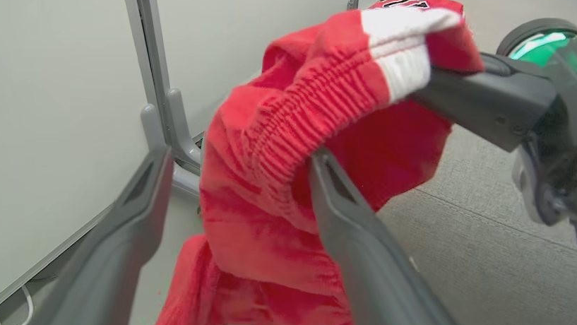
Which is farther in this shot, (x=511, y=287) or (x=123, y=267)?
(x=511, y=287)

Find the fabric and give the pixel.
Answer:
[251, 227]

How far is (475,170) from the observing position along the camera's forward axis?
1.249 ft

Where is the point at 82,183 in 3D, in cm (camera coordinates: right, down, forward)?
(-37.6, 4.0, 60.3)

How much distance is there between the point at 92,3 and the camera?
1.634ft

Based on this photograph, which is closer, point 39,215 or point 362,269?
point 362,269

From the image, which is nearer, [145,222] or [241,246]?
[145,222]

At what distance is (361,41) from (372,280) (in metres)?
0.063

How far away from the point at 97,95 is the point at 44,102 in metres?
0.094

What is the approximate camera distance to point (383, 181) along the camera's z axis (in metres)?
0.154

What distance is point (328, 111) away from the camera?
9.9 cm

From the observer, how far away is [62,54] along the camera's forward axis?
48.4cm

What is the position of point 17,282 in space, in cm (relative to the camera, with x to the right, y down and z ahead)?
(-45.8, 20.6, 54.8)

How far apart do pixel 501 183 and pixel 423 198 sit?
7.5cm

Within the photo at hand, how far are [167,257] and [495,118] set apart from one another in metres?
0.654

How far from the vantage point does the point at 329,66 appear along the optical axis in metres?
0.098

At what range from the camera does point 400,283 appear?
6.6 cm

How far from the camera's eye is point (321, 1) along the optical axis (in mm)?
1250
